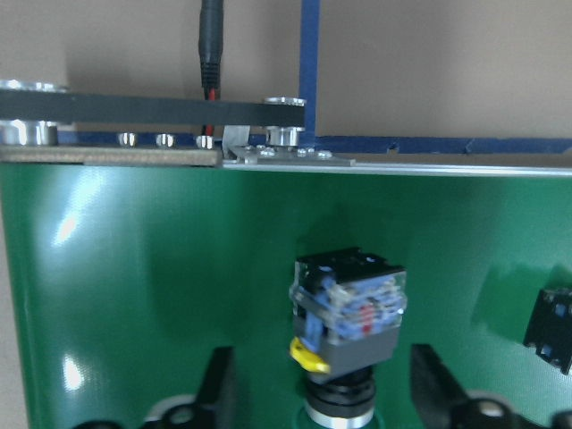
Prompt: What's the depth of the spot at pixel (315,332) in this frame?
Response: 0.159 meters.

Prompt: What's the depth of the spot at pixel (264,69) in this frame?
Response: 0.221 meters.

Prompt: What's the depth of the spot at pixel (248,407) in this frame?
Response: 0.184 meters.

Prompt: What's the depth of the spot at pixel (230,152) in this frame?
Response: 0.173 meters.

Prompt: What's the depth of the spot at pixel (409,148) in this frame?
Response: 0.250 meters.

Prompt: What's the depth of the spot at pixel (207,348) in this frame?
Response: 0.173 meters.

